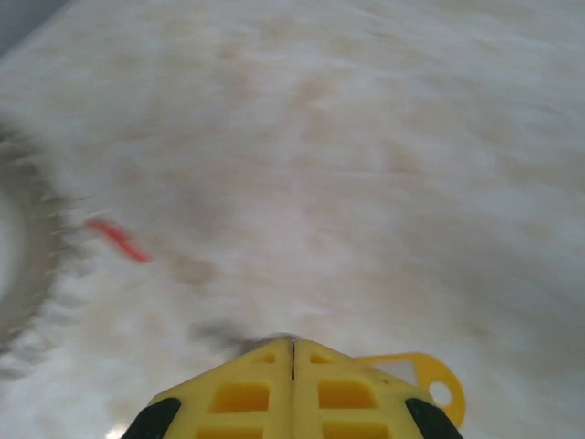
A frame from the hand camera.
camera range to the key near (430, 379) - 23 cm.
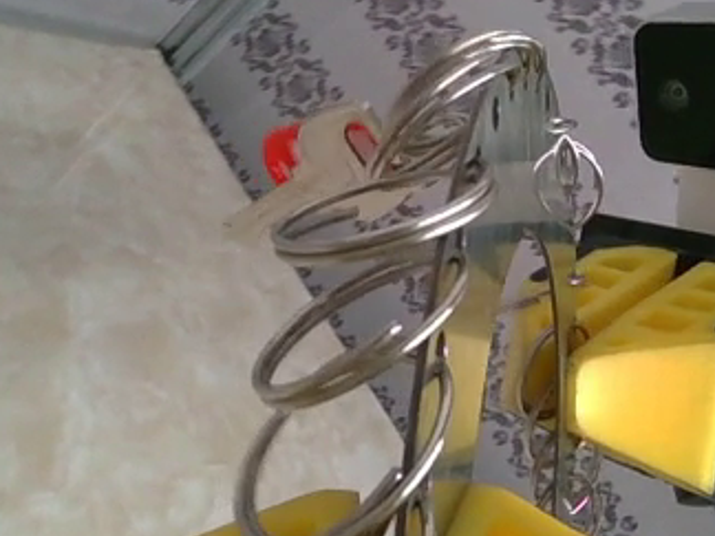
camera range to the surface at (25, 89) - 65 cm.
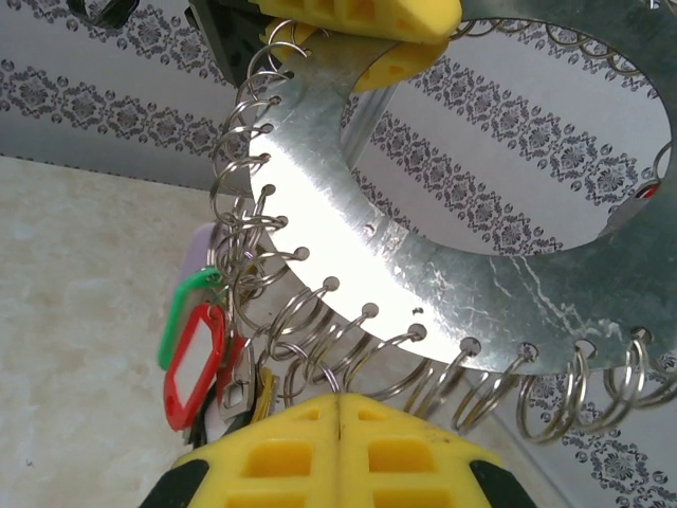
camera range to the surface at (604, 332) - 9 cm.
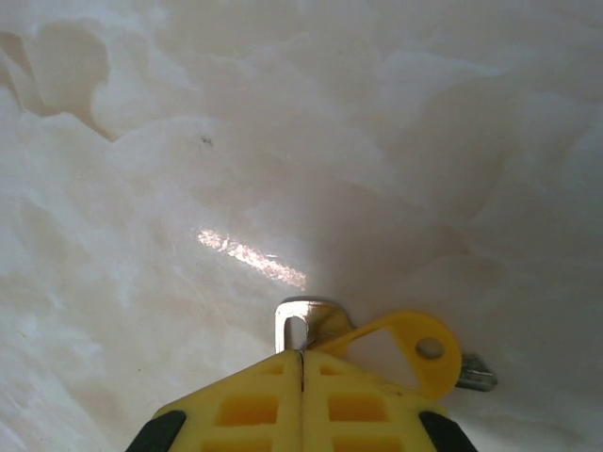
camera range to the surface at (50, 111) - 11 cm.
